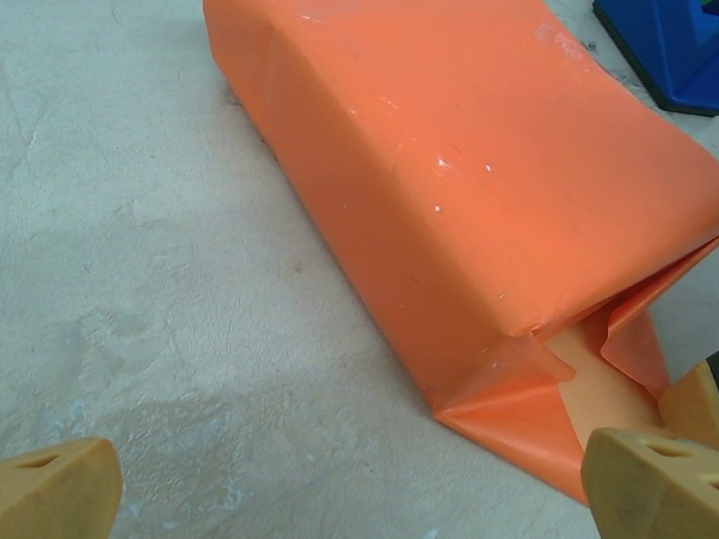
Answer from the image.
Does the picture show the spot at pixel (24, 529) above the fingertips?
no
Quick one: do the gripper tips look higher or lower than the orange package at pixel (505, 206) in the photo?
lower
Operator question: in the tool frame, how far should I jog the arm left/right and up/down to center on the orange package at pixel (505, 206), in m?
right 0.054 and up 0.026
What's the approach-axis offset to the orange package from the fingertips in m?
0.085
